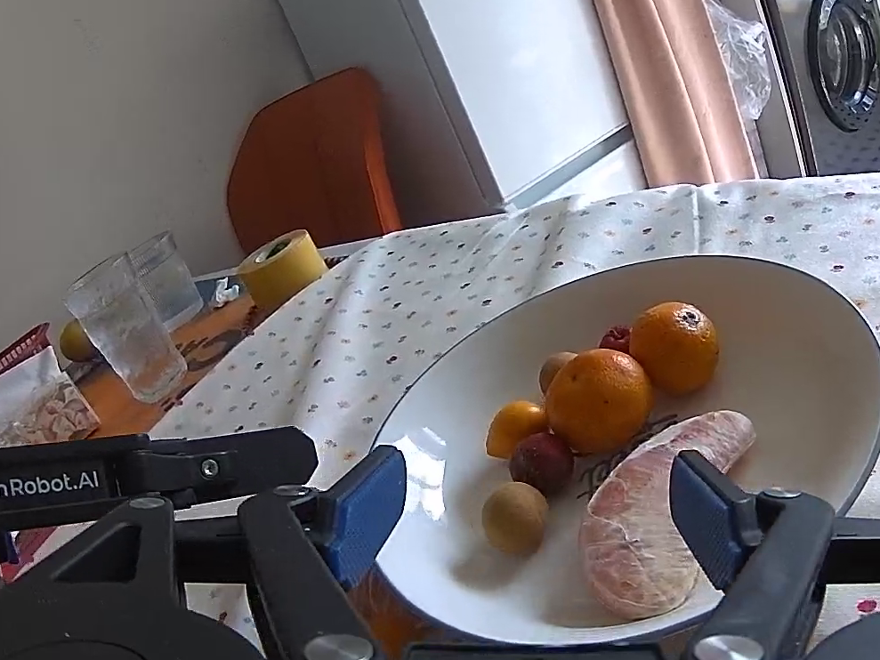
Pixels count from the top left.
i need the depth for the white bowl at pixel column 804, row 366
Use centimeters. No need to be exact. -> Around 24 cm
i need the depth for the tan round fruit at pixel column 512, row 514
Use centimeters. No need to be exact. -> Around 22 cm
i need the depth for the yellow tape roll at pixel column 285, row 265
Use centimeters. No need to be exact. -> Around 56 cm
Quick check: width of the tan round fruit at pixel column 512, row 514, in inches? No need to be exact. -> Around 1 in
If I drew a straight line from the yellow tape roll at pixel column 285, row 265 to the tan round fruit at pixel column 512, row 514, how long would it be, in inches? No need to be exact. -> Around 16 in
